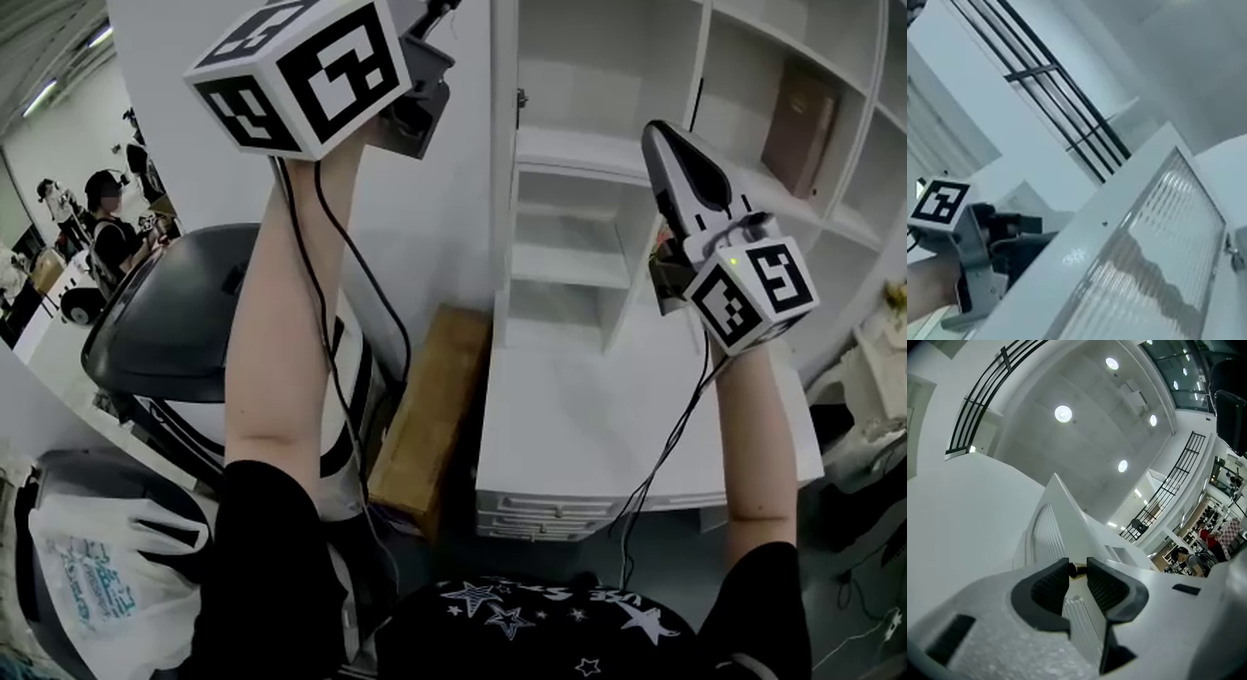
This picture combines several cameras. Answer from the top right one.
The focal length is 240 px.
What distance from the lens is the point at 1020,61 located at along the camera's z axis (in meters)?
2.39

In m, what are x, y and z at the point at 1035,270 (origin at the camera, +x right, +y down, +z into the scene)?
(-0.040, 0.086, 0.208)

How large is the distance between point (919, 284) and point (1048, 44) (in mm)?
3380

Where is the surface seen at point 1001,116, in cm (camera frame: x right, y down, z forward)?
(-51.4, -36.8, 174.7)

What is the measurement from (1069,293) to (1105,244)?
0.248 ft

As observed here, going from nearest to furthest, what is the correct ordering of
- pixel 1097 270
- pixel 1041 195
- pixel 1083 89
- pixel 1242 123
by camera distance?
pixel 1097 270 → pixel 1041 195 → pixel 1083 89 → pixel 1242 123

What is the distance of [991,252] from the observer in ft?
0.79

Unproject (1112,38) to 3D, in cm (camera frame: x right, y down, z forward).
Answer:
(42.8, -193.5, 353.9)

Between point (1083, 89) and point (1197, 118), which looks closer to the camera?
point (1083, 89)

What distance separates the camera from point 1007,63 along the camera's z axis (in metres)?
2.30

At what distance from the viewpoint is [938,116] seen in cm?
232.9

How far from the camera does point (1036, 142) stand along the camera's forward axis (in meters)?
1.79

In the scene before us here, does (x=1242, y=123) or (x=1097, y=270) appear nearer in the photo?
(x=1097, y=270)

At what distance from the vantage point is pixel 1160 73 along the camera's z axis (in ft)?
12.74

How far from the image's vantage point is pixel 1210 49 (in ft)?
12.44

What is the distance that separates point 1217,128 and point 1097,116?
291.3cm

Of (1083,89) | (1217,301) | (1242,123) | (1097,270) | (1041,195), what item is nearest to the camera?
(1097,270)

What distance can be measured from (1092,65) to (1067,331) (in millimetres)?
3724

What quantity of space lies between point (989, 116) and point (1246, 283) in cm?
171.4

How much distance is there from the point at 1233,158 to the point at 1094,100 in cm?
204.2

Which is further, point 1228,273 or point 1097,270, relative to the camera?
point 1228,273

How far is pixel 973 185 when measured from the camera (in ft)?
0.87

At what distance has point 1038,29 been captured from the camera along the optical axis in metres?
3.18
